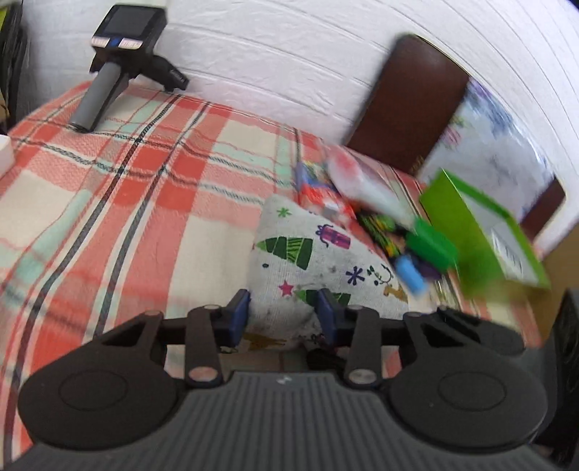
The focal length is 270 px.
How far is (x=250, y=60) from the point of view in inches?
14.25

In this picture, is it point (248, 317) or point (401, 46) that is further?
point (401, 46)

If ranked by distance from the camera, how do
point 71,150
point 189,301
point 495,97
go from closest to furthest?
point 189,301 < point 71,150 < point 495,97

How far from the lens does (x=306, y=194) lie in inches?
10.74

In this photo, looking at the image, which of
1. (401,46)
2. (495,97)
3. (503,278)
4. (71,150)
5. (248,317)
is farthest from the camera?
(495,97)

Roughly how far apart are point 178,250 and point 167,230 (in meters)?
0.021

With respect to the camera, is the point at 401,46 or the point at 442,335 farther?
the point at 401,46

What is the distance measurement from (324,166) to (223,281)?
20.4cm

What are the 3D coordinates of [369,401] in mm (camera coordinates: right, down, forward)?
(20, 38, 51)

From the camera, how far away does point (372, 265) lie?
0.160 m

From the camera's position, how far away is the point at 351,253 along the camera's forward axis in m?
0.158

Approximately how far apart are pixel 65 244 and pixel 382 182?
33.2 centimetres

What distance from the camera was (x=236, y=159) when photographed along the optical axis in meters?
0.293

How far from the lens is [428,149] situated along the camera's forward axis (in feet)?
1.482

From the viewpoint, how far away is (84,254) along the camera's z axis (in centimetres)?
15.5

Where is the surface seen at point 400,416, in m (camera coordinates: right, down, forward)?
(0.025, 0.039, 0.044)

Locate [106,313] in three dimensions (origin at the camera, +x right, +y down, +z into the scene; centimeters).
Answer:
(-10.9, 4.9, 13.7)

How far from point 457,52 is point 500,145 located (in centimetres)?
23.3

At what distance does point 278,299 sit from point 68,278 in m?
0.141

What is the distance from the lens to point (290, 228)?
0.156m

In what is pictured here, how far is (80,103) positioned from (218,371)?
0.323 m

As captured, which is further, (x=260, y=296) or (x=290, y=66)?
(x=290, y=66)

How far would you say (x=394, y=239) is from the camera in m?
0.293
